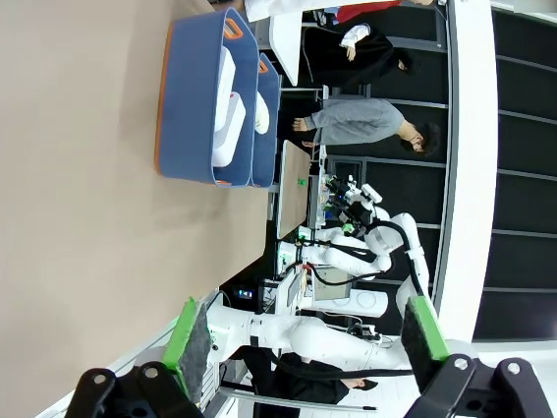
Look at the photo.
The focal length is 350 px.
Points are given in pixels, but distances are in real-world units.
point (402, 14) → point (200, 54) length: 489 cm
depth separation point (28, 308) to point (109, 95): 11 cm
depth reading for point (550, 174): 361 cm
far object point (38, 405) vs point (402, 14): point (402, 14)
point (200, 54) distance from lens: 49 cm
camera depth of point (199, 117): 49 cm
